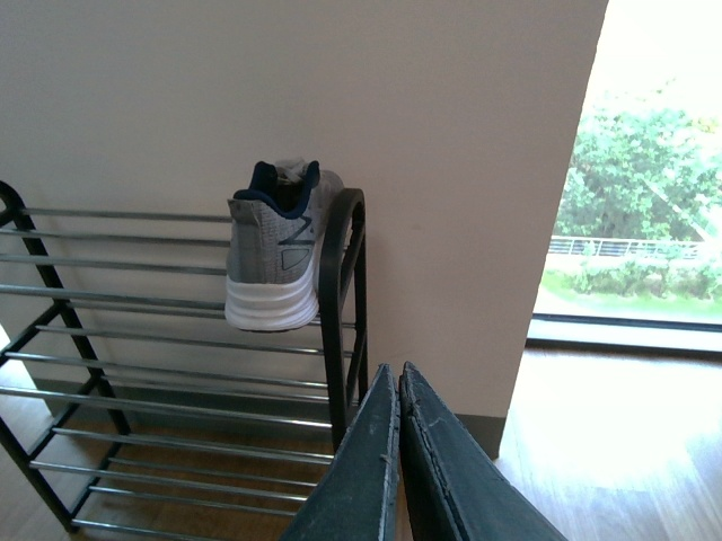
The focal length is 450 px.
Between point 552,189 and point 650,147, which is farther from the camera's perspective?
point 650,147

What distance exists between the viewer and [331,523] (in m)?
0.058

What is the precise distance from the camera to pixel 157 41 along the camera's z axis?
492mm

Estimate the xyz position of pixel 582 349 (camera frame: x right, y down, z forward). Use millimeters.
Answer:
(566, 190, 1141)

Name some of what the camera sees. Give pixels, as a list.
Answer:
- bright glass door (632, 225)

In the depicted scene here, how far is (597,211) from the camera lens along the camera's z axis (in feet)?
3.637

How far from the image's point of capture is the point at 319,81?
1.630 feet

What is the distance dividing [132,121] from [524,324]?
1.938 feet

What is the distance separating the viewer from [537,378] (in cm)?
104.3

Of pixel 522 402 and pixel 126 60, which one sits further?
pixel 522 402

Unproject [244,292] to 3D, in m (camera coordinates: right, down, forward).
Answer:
(-0.092, 0.013, 0.352)

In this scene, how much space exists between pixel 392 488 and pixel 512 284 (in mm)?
592

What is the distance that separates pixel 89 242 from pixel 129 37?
0.993 feet

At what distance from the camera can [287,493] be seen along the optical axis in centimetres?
81.8

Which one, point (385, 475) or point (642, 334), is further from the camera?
point (642, 334)

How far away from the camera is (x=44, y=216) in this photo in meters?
0.632

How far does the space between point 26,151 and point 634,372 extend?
4.149ft

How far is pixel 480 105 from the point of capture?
0.495m
